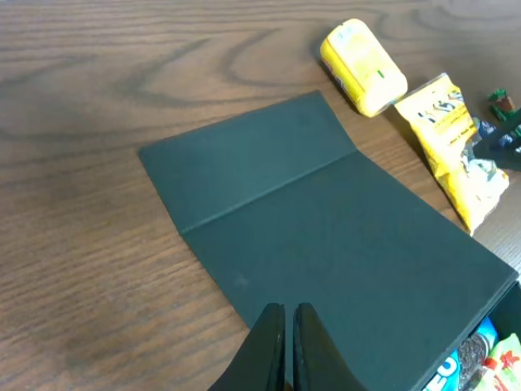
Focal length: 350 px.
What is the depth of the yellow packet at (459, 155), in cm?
40.2
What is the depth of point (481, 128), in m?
0.440
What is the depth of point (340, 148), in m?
0.361
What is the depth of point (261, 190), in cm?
30.6
